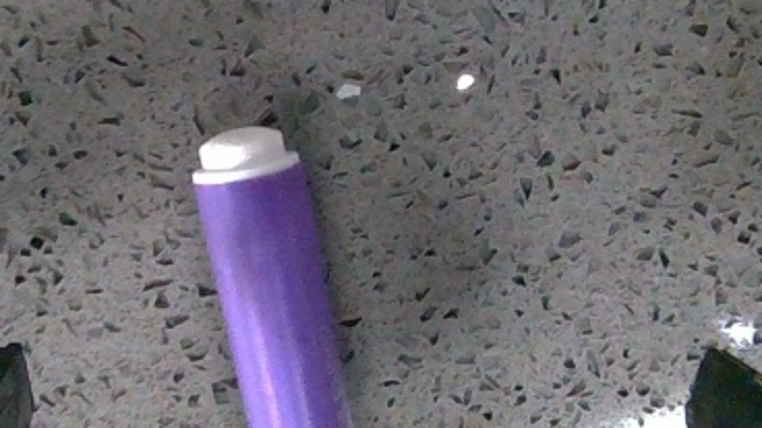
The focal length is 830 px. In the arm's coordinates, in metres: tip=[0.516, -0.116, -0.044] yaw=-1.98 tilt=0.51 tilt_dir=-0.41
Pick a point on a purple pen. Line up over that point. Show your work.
Purple pen: at (295, 404)
Going straight down, the gripper lands at: (336, 354)
Gap right in the image ≈ -0.006 m
Gap up in the image ≈ -0.007 m
Image right, in the arm's axes = (cos(yaw), sin(yaw)) = (cos(-1.98), sin(-1.98)) = (-0.398, -0.917)
Image up, in the arm's axes = (-sin(yaw), cos(yaw)) = (0.917, -0.398)
Move = gap right * image right + gap up * image up = -0.006 * (-0.398, -0.917) + (-0.007) * (0.917, -0.398) = (-0.004, 0.008) m
Goal = tip + move = (0.516, -0.116) + (-0.004, 0.008) = (0.512, -0.108) m
Length of the move = sqrt((-0.004)^2 + 0.008^2) = 0.009 m
Lined up to begin with (within 0.02 m)? 0.009 < 0.02, so yes
